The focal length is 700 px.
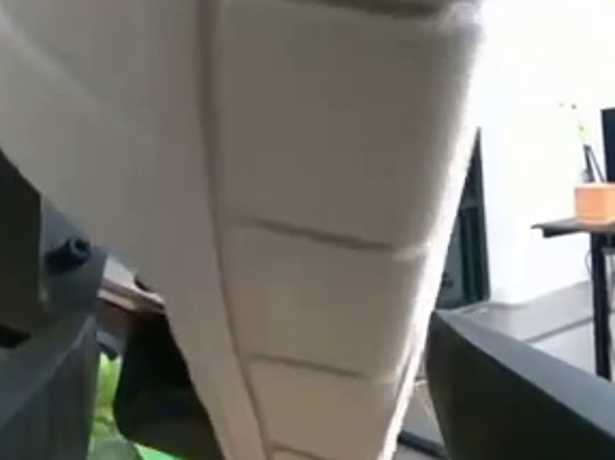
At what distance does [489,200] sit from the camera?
18.157 feet

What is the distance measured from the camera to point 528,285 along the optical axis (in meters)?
5.501

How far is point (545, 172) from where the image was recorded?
5381mm

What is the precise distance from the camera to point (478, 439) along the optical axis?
0.094 metres

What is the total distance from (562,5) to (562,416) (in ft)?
18.760

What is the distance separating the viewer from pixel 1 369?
0.256 feet

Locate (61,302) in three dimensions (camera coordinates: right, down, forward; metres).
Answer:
(-0.059, 0.017, 0.160)

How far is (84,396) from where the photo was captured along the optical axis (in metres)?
0.092

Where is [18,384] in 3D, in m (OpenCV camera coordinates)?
(-0.032, 0.017, 0.074)

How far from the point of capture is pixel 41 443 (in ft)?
0.248

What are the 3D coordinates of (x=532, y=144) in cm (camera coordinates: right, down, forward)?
(162.3, -63.4, 540.4)

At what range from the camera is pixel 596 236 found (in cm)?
341.4

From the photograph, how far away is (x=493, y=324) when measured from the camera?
17.293ft
